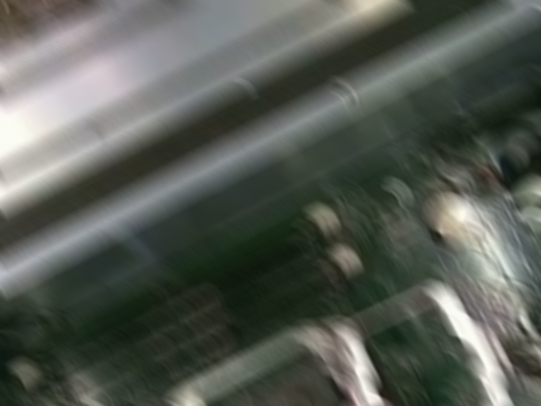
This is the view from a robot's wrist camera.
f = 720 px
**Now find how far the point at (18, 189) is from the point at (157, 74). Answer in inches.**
3.6 inches

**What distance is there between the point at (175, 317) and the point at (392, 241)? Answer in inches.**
4.2 inches

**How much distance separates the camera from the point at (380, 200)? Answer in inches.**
13.2 inches

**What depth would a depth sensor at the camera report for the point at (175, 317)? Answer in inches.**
12.6 inches

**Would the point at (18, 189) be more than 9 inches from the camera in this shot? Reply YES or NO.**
YES

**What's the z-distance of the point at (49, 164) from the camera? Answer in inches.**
14.3 inches

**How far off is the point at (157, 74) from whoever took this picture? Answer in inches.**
14.7 inches

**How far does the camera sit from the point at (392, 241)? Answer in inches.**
13.0 inches

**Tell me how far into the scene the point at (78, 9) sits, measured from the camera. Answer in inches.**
14.9 inches

